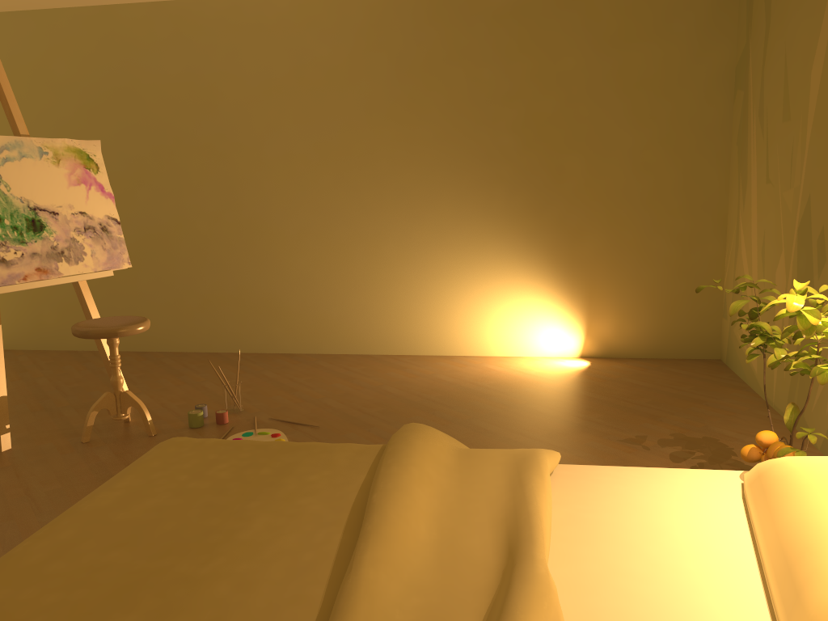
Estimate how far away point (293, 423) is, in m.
3.573
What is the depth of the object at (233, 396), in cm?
377.7
